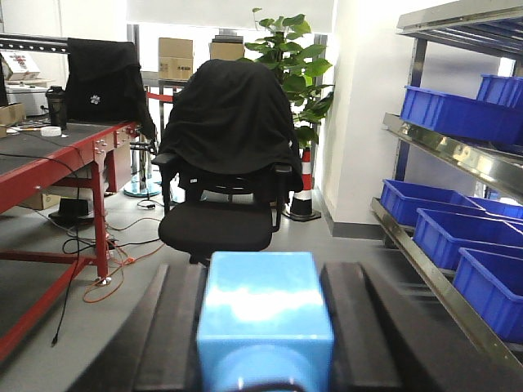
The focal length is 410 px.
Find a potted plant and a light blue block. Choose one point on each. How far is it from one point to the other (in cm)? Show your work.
Potted plant: at (286, 57), depth ≈ 288.0 cm
Light blue block: at (265, 306), depth ≈ 8.7 cm
Gap across the image ≈ 93.2 cm
Depth gap = 288.0 − 8.7 = 279.3 cm
Straight-line distance = √(gap across the image² + depth gap²) = √(93.2² + 279.3²) = 294.4 cm
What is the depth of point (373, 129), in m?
2.473
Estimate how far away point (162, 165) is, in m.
1.841
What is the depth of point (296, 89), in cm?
283.9
